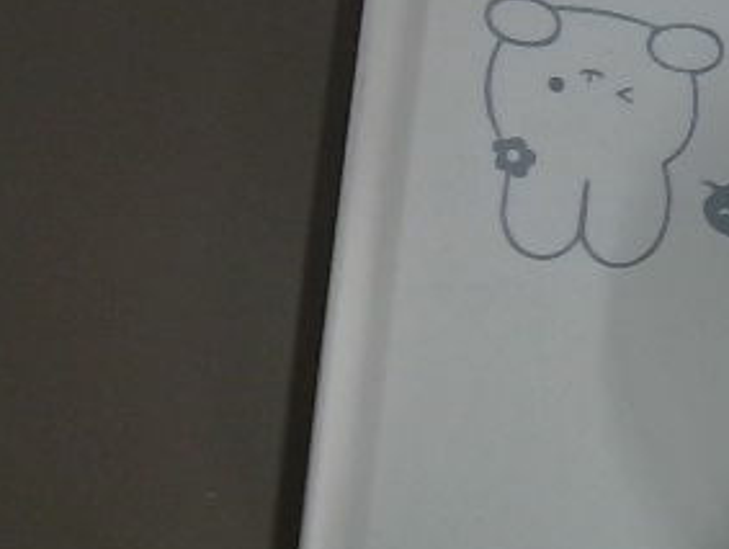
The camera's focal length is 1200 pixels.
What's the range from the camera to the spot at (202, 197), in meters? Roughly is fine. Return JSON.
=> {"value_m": 0.28}
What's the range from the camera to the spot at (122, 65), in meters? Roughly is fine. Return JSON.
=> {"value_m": 0.28}
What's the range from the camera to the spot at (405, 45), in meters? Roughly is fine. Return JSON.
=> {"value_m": 0.28}
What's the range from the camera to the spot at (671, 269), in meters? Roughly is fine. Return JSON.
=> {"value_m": 0.29}
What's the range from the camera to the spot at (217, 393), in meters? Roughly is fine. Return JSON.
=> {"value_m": 0.29}
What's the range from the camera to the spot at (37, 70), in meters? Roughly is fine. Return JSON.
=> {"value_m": 0.28}
